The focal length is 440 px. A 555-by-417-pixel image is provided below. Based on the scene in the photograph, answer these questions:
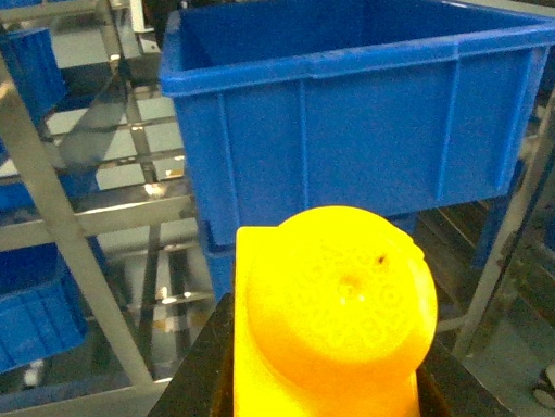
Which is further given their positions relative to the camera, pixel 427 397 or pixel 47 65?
pixel 47 65

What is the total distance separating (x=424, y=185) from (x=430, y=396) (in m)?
0.386

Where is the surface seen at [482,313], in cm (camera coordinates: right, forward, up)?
(40.5, 87.7, -20.8)

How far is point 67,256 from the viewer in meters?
0.560

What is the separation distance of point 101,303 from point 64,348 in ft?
0.965

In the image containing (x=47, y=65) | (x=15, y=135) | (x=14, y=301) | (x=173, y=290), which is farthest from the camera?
(x=173, y=290)

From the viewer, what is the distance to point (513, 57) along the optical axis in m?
0.377

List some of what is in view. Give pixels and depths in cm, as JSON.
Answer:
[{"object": "metal rack", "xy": [27, 171], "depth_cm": 47.6}, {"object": "big blue bin", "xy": [366, 105], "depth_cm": 37.2}, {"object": "yellow block", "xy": [333, 332], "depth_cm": 6.4}]

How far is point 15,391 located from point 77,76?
75.3 cm

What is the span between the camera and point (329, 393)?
0.218 feet

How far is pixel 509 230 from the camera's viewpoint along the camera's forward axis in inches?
29.23

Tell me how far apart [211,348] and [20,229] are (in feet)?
1.764

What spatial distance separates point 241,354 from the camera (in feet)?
0.238

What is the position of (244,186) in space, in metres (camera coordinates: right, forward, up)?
(-0.030, 0.395, 0.020)

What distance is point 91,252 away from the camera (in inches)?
22.13

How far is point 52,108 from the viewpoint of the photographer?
996 millimetres

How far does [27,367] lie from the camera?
0.832 m

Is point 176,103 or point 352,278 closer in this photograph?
point 352,278
